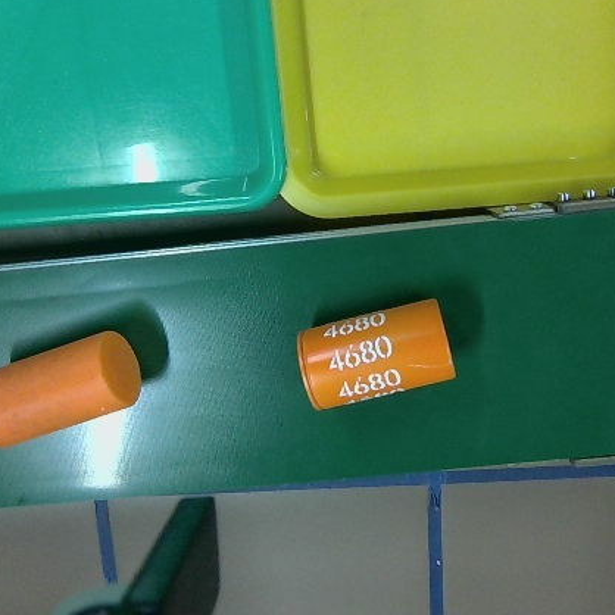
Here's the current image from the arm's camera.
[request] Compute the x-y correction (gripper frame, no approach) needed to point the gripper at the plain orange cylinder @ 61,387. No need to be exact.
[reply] 185 millimetres left / 32 millimetres down.
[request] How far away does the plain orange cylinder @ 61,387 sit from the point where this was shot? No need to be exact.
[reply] 379 millimetres.
